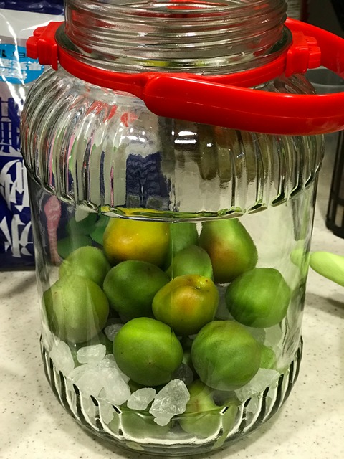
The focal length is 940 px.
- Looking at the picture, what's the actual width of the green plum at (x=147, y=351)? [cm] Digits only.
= 4.1
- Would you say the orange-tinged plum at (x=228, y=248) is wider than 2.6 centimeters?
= Yes
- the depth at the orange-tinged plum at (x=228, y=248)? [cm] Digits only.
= 58.9
